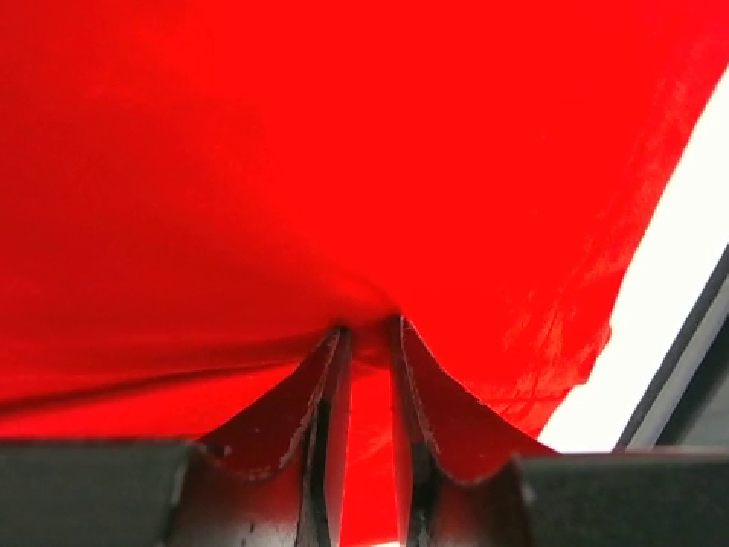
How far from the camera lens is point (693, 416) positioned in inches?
9.82

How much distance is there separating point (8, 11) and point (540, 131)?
97 millimetres

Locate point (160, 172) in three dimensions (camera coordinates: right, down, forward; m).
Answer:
(-0.037, -0.018, 0.108)

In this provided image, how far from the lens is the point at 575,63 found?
116mm

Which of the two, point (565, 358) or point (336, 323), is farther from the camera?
point (565, 358)

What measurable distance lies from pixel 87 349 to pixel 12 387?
0.76 inches

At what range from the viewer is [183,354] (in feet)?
0.458

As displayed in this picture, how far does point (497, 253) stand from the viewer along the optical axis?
0.145 meters

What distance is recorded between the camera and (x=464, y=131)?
0.119 metres

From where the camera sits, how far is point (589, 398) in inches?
8.50

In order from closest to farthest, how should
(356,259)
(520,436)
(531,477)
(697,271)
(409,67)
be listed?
1. (531,477)
2. (520,436)
3. (409,67)
4. (356,259)
5. (697,271)

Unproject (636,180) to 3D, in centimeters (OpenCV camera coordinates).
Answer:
(6.6, -2.2, 14.3)

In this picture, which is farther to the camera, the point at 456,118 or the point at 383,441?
the point at 383,441

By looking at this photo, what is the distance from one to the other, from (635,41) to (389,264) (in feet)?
0.225

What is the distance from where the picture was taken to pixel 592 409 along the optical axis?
0.222 metres

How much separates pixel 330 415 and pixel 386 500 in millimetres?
131

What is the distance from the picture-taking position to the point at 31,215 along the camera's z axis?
10.6cm

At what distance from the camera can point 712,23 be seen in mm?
119

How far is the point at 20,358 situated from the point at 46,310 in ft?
0.050

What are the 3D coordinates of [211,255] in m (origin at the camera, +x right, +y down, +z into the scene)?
(-0.031, -0.004, 0.123)

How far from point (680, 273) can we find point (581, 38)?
3.74 inches

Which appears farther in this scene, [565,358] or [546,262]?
[565,358]

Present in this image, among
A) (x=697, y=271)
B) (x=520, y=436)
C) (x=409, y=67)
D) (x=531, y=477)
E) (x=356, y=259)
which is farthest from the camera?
(x=697, y=271)
